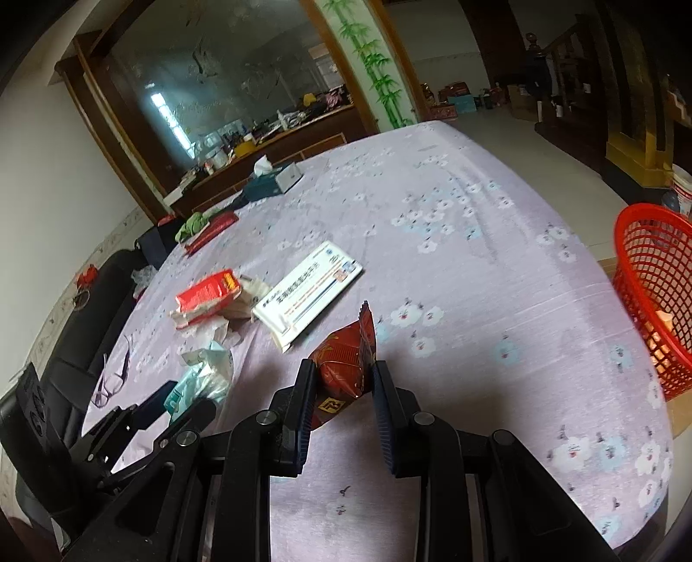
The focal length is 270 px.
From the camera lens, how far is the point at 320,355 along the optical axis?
11.6 cm

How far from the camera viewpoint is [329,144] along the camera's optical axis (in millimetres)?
1044

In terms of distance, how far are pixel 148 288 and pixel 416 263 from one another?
73.5 centimetres

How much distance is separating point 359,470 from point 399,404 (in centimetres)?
9.8

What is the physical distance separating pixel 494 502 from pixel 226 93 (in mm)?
3923

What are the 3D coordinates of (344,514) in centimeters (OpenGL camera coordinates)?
(0.2, -13.5, -12.5)

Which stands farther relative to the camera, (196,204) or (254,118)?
(254,118)

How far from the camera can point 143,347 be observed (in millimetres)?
403

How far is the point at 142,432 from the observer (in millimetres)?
245

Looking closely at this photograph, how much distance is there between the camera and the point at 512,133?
2058 mm

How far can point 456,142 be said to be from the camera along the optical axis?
440mm

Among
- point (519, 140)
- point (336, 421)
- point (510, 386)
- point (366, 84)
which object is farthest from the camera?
point (519, 140)

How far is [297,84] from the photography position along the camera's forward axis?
9.695ft

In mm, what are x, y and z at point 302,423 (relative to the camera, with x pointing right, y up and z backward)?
(-12, -39, -77)

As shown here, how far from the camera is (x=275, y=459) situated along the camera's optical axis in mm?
65

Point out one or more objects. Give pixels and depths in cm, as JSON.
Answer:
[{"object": "red snack wrapper", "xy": [346, 367], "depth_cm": 10.7}, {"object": "table", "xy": [475, 260], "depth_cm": 22.5}]

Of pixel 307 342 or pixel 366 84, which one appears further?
pixel 366 84

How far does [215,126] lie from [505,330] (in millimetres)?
3532
